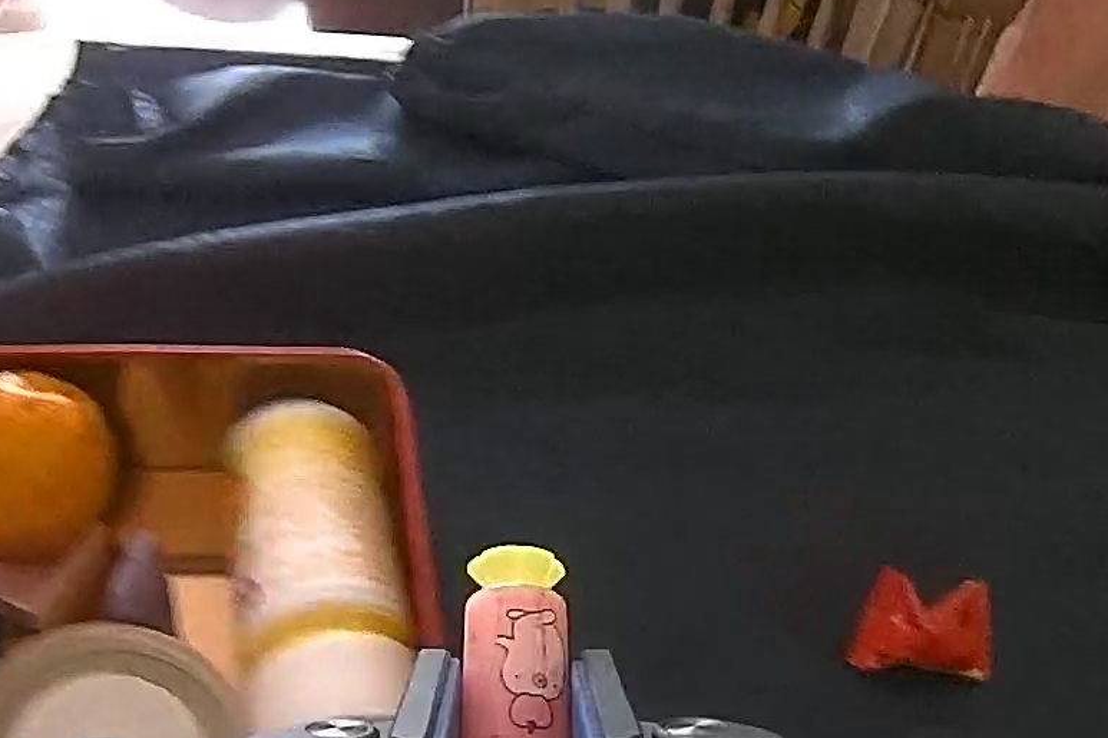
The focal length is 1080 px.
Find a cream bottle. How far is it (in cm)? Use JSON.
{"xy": [324, 556], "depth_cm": 27.3}
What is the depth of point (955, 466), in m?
0.411
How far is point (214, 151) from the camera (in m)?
0.462
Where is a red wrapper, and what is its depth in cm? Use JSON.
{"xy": [922, 624], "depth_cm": 33.0}
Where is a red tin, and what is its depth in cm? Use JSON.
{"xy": [393, 440], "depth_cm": 30.4}
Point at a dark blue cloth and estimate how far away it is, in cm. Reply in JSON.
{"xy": [812, 356], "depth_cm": 43.7}
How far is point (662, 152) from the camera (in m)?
0.492
